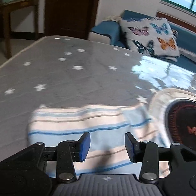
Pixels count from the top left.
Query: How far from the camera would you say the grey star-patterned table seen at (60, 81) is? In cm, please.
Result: roughly 32.3 cm
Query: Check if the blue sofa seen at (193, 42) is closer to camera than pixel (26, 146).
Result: no
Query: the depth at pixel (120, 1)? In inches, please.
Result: roughly 59.6 in
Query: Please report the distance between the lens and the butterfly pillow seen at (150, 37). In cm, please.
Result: roughly 126.9 cm
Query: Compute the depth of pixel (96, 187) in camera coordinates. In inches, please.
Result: roughly 2.1 in
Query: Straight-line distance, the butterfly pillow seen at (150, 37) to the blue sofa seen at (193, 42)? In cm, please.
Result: roughly 68.8 cm
